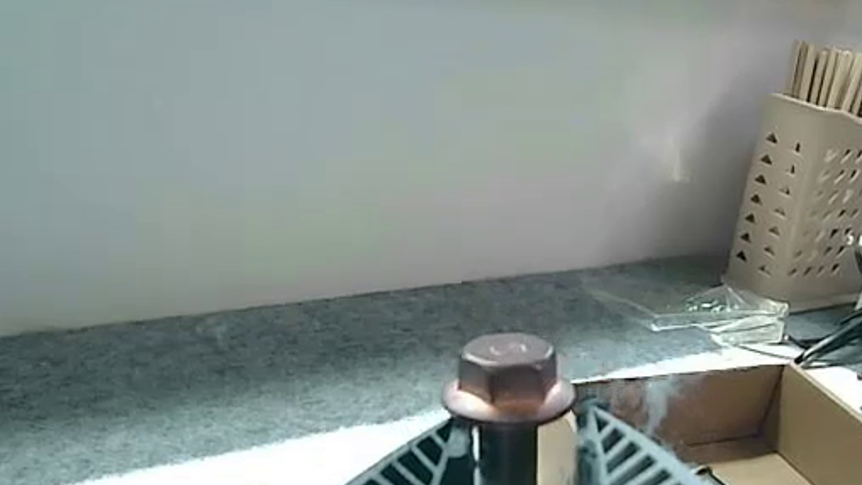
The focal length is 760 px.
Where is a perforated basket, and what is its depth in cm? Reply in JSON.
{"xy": [834, 175], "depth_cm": 56.0}
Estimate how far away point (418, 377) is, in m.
0.446
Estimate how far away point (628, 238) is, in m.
0.641
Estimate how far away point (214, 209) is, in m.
0.457
